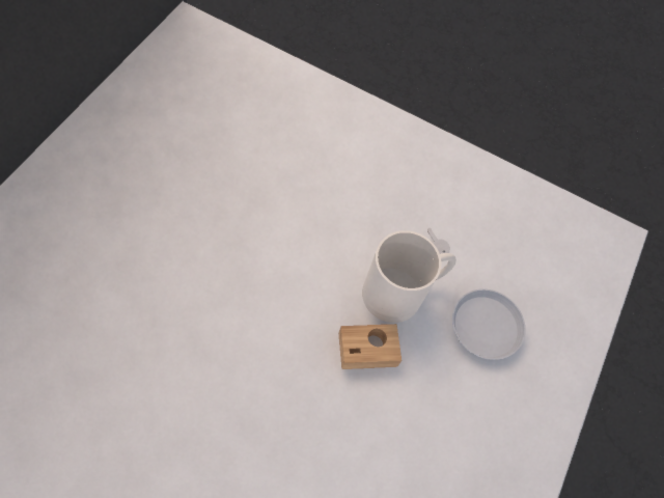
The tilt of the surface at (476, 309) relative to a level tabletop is 0 degrees.
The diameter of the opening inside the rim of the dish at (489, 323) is 9.9 cm.
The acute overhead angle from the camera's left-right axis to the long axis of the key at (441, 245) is 72 degrees.
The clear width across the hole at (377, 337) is 2.5 cm.
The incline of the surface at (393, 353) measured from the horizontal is 0 degrees.
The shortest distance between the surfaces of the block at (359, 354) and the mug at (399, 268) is 1.2 cm.
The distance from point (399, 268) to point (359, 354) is 15.0 cm.
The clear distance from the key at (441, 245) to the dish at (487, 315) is 6.9 cm.
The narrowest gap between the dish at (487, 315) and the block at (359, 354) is 8.0 cm.
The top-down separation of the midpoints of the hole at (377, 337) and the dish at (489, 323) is 16.1 cm.
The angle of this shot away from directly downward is 28 degrees.
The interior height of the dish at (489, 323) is 1.2 cm.
